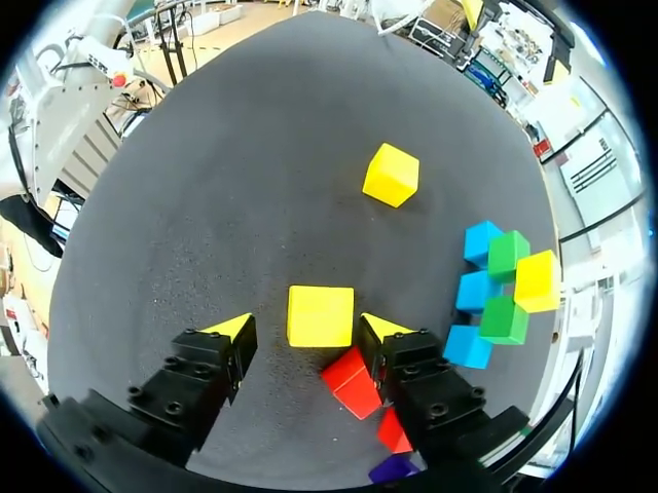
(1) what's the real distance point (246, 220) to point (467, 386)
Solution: They're about 6 inches apart.
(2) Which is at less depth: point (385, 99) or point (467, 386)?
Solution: Point (467, 386) sits closer.
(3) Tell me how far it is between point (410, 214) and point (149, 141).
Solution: Best guess: 9 inches.
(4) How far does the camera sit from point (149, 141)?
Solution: Somewhere near 5 inches.
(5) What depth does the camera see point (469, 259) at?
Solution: It's roughly 6 inches from the lens.
